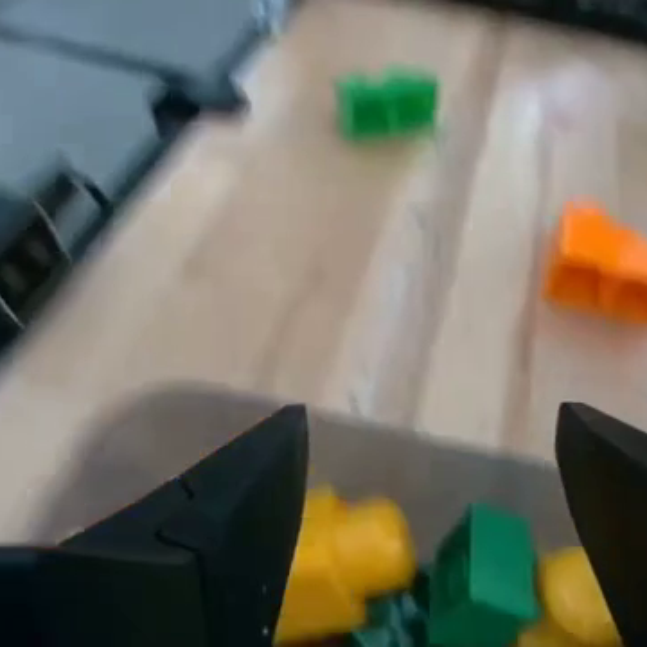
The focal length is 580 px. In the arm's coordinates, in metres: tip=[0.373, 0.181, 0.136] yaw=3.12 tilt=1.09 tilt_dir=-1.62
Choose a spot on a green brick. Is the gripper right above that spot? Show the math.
Green brick: pixel (486, 608)
Going straight down, the gripper lands at: (395, 573)
Error right in the image ≈ 0.023 m
Error up in the image ≈ -0.013 m
Image right, in the arm's axes = (cos(yaw), sin(yaw)) = (cos(3.12), sin(3.12)) = (-1.000, 0.022)
Image up, in the arm's axes = (-sin(yaw), cos(yaw)) = (-0.022, -1.000)
Move = error right × image right + error up × image up = 0.023 × (-1.000, 0.022) + (-0.013) × (-0.022, -1.000) = (-0.023, 0.014) m
Target = tip + move = (0.373, 0.181) + (-0.023, 0.014) = (0.350, 0.195) m
Distance to move = √((-0.023)² + 0.014²) = 0.027 m
Lined up (within 0.02 m)? 0.027 ≥ 0.02, so no
